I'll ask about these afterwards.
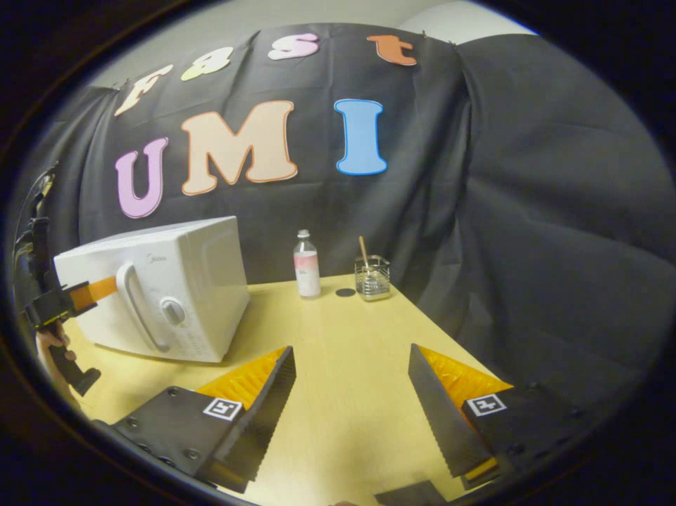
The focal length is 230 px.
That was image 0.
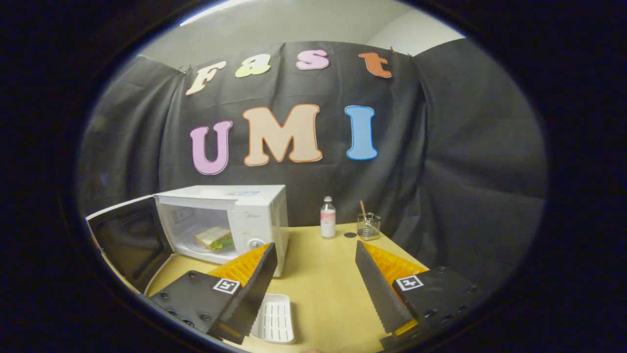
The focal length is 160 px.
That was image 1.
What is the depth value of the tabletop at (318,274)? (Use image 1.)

35.7 centimetres

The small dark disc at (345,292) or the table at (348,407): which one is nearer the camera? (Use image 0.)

the table

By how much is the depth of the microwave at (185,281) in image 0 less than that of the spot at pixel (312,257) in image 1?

19.8 centimetres

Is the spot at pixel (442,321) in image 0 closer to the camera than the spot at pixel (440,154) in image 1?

no

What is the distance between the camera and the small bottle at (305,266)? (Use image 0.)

54.0 centimetres

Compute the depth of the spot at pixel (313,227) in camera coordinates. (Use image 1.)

70.8 centimetres

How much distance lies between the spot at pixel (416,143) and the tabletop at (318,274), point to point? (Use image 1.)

82.4 centimetres

